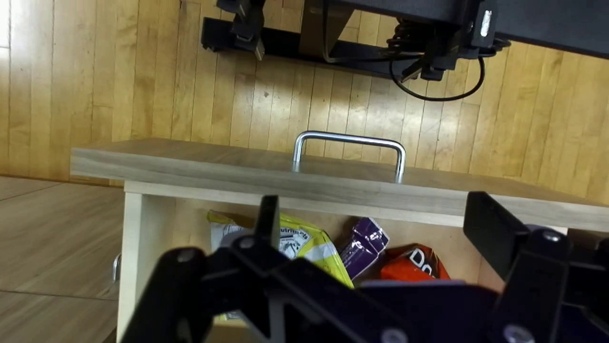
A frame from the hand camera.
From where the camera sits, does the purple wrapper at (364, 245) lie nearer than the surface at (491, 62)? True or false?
True.
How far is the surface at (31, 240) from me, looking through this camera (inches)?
22.0in, roughly.
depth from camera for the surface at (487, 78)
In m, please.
It's roughly 1.067m from the lens.
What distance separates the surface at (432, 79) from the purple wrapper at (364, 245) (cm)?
Approximately 19.3cm.
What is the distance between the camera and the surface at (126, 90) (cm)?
Maybe 100.5cm.
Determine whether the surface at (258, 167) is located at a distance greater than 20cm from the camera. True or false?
True.
